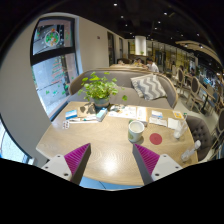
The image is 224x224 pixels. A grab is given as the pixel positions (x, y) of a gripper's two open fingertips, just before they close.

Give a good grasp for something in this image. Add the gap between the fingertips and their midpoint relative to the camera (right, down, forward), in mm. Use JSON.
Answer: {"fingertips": [[127, 131], [143, 134]], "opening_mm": 90, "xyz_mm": [125, 113, 454]}

